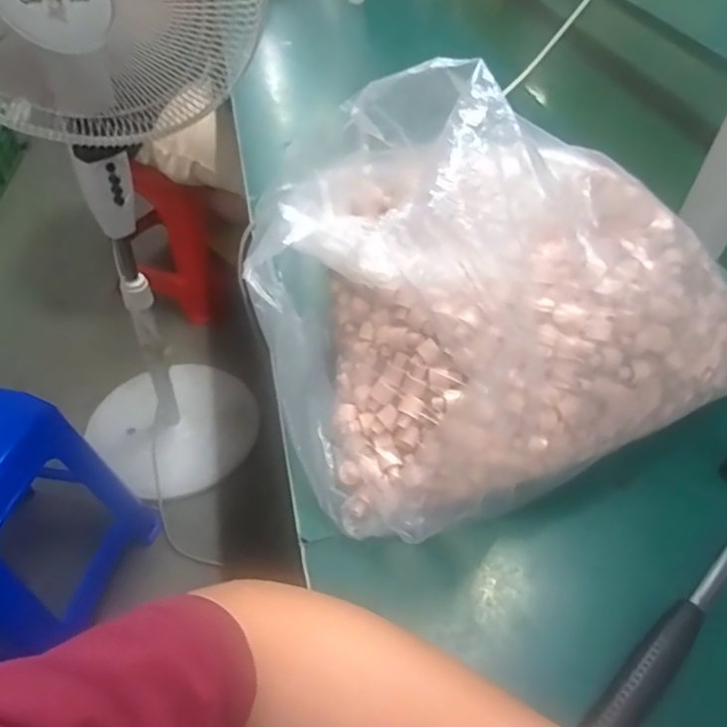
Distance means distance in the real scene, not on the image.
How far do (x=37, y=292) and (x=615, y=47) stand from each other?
1899 mm

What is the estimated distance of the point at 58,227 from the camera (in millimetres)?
2049

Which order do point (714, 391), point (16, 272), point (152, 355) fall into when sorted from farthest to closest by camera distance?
point (16, 272) → point (152, 355) → point (714, 391)

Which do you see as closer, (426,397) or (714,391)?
(426,397)

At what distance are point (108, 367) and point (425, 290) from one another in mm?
1381

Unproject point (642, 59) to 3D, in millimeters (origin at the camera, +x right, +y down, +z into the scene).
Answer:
(648, -699, 1341)

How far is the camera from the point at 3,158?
6.957 feet

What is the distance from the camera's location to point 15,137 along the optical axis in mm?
2202

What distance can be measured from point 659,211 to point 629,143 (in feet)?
4.043

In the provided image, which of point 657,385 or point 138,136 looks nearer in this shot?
point 657,385

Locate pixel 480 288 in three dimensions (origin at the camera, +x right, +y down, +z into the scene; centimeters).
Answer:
(7.5, -4.7, 36.4)

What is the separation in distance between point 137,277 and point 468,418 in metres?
0.844

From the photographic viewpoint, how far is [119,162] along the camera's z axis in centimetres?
86.1

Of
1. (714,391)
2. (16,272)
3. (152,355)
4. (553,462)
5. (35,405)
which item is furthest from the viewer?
(16,272)

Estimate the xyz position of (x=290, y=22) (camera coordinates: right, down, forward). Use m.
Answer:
(-0.203, -0.964, 1.685)

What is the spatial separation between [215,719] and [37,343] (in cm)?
155.6

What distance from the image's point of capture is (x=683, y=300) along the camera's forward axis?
1.171 ft

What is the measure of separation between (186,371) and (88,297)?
40.2cm

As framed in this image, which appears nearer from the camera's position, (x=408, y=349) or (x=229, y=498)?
(x=408, y=349)

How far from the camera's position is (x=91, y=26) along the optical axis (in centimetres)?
58.6

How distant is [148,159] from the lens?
130.1 centimetres

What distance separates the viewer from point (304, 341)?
1.393ft

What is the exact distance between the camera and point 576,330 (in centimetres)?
34.1
